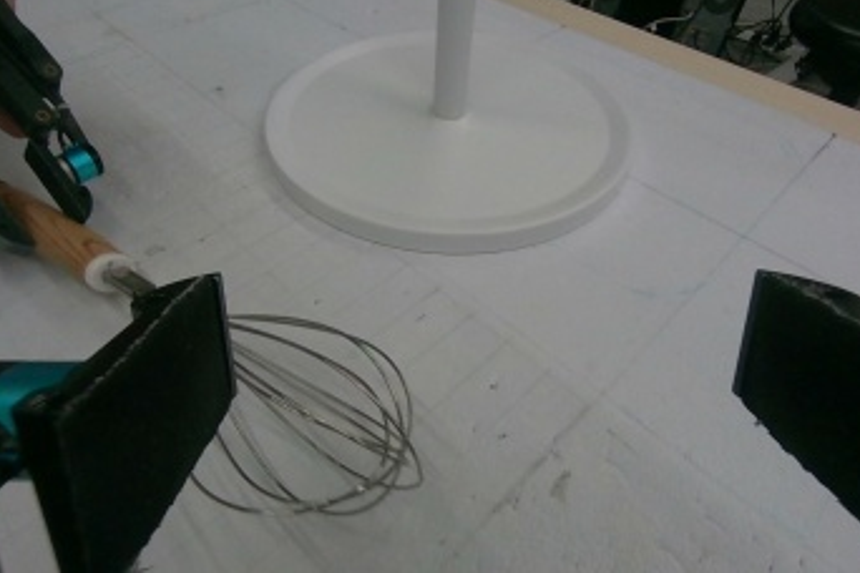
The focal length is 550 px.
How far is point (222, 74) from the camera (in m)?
0.36
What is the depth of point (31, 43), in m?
0.23
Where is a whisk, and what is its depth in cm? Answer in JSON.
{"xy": [313, 441], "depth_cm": 18.9}
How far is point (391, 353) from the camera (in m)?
0.21
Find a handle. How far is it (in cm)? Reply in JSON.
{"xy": [71, 245], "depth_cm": 22.2}
